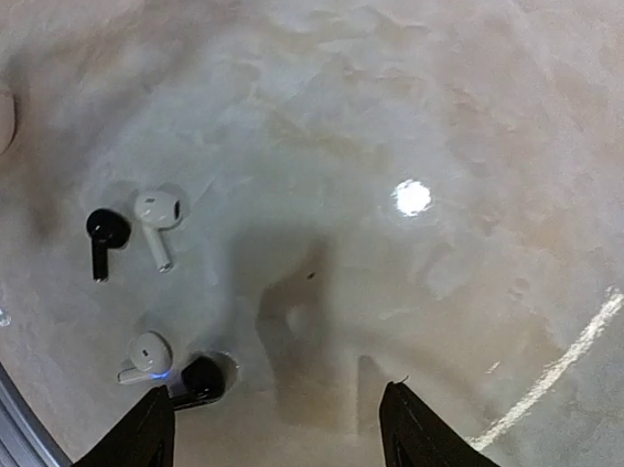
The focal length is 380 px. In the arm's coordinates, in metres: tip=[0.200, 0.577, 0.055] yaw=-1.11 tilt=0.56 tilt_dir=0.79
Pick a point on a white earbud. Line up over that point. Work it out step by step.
White earbud: pixel (157, 208)
Where the gripper would land: (299, 363)
Error right in the picture ≈ -0.051 m
Error up in the picture ≈ 0.060 m
Picture right, in the arm's axes = (cos(yaw), sin(yaw)) = (cos(-1.11), sin(-1.11)) = (0.445, -0.896)
Picture up, in the arm's axes = (-sin(yaw), cos(yaw)) = (0.896, 0.445)
Move = error right × picture right + error up × picture up = -0.051 × (0.445, -0.896) + 0.060 × (0.896, 0.445) = (0.031, 0.072) m
New position = tip + move = (0.200, 0.577) + (0.031, 0.072) = (0.231, 0.649) m
Distance to move = √(0.031² + 0.072²) = 0.078 m
Lined up to begin with (within 0.02 m)? 0.078 ≥ 0.02, so no
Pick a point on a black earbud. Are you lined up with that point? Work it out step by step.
Black earbud: pixel (108, 228)
Where the gripper would land: (299, 363)
Error right in the picture ≈ -0.074 m
Error up in the picture ≈ 0.053 m
Picture right, in the arm's axes = (cos(yaw), sin(yaw)) = (cos(-1.11), sin(-1.11)) = (0.445, -0.896)
Picture up, in the arm's axes = (-sin(yaw), cos(yaw)) = (0.896, 0.445)
Move = error right × picture right + error up × picture up = -0.074 × (0.445, -0.896) + 0.053 × (0.896, 0.445) = (0.015, 0.090) m
New position = tip + move = (0.200, 0.577) + (0.015, 0.090) = (0.215, 0.667) m
Distance to move = √(0.015² + 0.090²) = 0.091 m
Lined up (within 0.02 m)? 0.091 ≥ 0.02, so no
